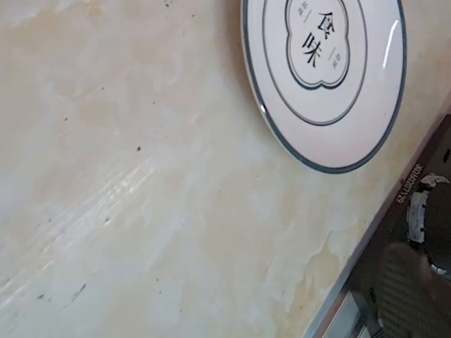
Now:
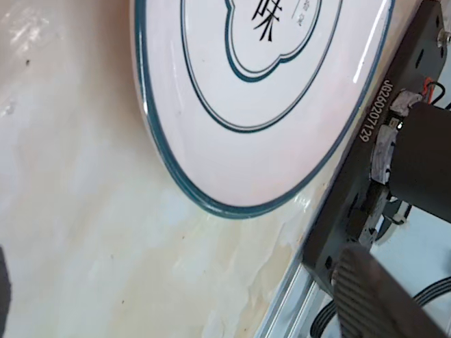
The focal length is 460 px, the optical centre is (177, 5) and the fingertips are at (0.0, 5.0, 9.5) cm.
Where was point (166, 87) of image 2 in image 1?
[256, 61]
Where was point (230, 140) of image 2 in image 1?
[293, 118]
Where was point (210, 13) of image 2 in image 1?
[277, 31]
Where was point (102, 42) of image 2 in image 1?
[226, 23]
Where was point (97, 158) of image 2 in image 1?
[216, 84]
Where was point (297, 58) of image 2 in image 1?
[334, 90]
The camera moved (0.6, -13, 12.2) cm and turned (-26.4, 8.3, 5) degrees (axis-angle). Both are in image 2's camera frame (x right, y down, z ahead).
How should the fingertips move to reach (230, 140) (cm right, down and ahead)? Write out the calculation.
In image 1: (293, 118)
Lens distortion: small
Without the rotation = (293, 118) rotated by (26.4, -8.3, -5) degrees = (223, -106)
Disparity in y = -106 − 140 = -246 px
Pixels from centre = -106 − 5 = -111 px
Depth = (focal length × move down − pixels from centre × move ahead) / disparity = (460 × (-13) − (-111) × 12.2) / (-246) = (-5980 − (-1354.2)) / (-246) = -4625.8 / (-246) = 18.8 cm
Right of the camera ≈ 2.2 cm
Down from the camera ≈ 5.2 cm
Offset = (right, down, depth) − fingertips = (2.2, 5.2, 18.8) − (0.0, 5.0, 9.5) = (2.2, 0.2, 9.3) cm
If I closed now, would that point be between the fingertips? no
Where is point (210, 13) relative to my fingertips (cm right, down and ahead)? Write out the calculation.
In image 1: (277, 31)
Lens distortion: small
Without the rotation = (277, 31) rotated by (26.4, -8.3, -5) degrees = (206, -197)
Disparity in y = -197 − 13 = -210 px
Pixels from centre = -197 − 5 = -202 px
Depth = (focal length × move down − pixels from centre × move ahead) / disparity = (460 × (-13) − (-202) × 12.2) / (-210) = (-5980 − (-2464.4)) / (-210) = -3515.6 / (-210) = 16.7 cm
Right of the camera = (x − centre x) × depth / focal length = (210 − 177) × 16.7 / 460 = 1.2 cm
Down from the camera = (y − centre y) × depth / focal length = (13 − 5) × 16.7 / 460 = 0.3 cm
Offset = (right, down, depth) − fingertips = (1.2, 0.3, 16.7) − (0.0, 5.0, 9.5) = (1.2, -4.7, 7.2) cm
If I closed now, would that point be between the fingertips? no
